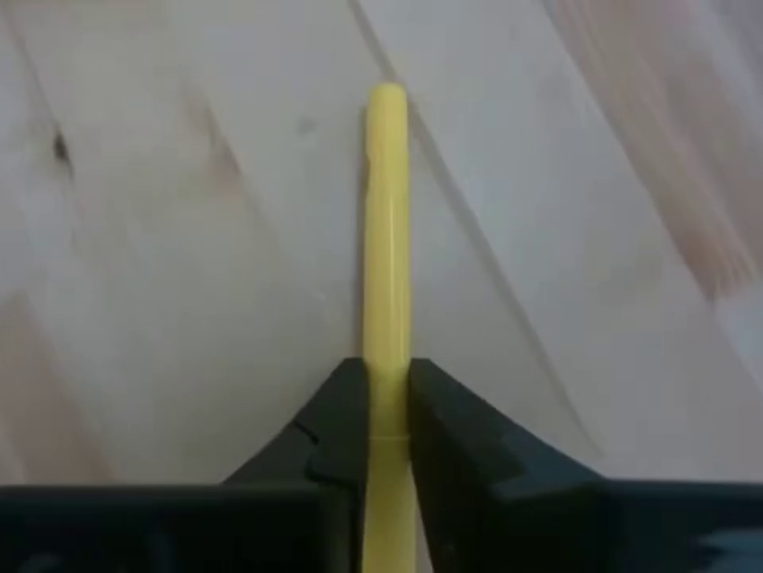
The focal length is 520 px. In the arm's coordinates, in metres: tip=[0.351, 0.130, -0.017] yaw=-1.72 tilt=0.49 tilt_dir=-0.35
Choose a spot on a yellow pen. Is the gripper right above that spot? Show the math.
Yellow pen: at (387, 239)
Spot straight below the gripper: (382, 378)
Error right in the picture ~ 0.001 m
Error up in the picture ~ 0.028 m
Picture right, in the arm's axes = (cos(yaw), sin(yaw)) = (cos(-1.72), sin(-1.72)) = (-0.149, -0.989)
Picture up, in the arm's axes = (-sin(yaw), cos(yaw)) = (0.989, -0.149)
Move = error right * picture right + error up * picture up = 0.001 * (-0.149, -0.989) + 0.028 * (0.989, -0.149) = (0.028, -0.005) m
New position = tip + move = (0.351, 0.130) + (0.028, -0.005) = (0.379, 0.125) m
Length of the move = sqrt(0.028**2 + (-0.005)**2) = 0.028 m
Lined up (within 0.02 m)? 0.028 >= 0.02, so no
